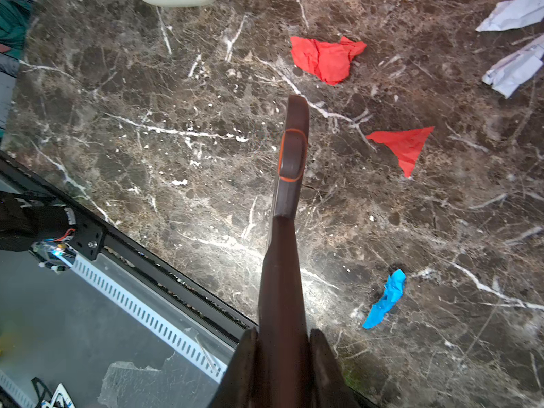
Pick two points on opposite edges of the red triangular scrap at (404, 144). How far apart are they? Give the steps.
True size ~ 6.4 cm
Endpoints: (376, 131), (420, 152)
Apparent size = sqrt((420 - 376)**2 + (152 - 131)**2) = 49 px
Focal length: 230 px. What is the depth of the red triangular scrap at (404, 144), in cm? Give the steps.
Depth = focal length * true size / apparent size = 230 * 6.4 / 49 = 30.0 cm
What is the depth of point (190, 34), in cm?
39.1
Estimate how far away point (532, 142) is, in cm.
27.7
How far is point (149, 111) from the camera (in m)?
0.419
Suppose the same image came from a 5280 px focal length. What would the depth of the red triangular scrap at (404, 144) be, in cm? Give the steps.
Depth = focal length * true size / apparent size = 5280 * 6.4 / 49 = 689.6 cm
